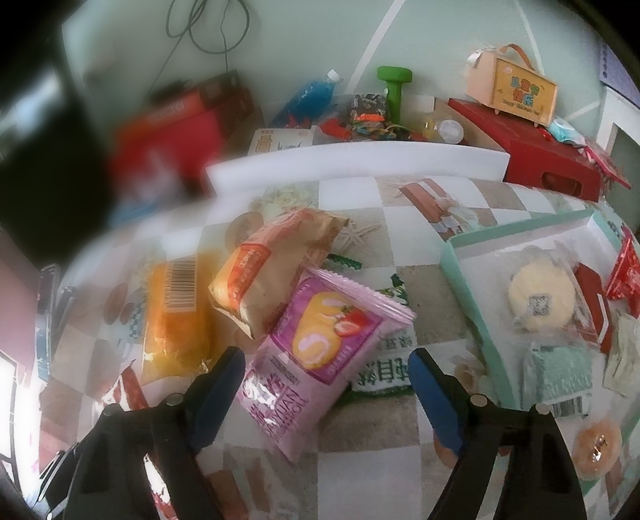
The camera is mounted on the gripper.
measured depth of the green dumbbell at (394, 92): 37.7 cm
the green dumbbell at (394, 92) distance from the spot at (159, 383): 58.7 cm
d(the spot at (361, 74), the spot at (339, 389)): 57.7 cm
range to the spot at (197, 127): 31.4 cm
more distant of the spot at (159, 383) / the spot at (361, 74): The spot at (361, 74)
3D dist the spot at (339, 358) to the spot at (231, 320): 10.8 cm
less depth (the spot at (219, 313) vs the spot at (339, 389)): The spot at (339, 389)
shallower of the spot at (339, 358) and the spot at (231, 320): The spot at (339, 358)
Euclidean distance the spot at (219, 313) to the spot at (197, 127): 34.1 cm
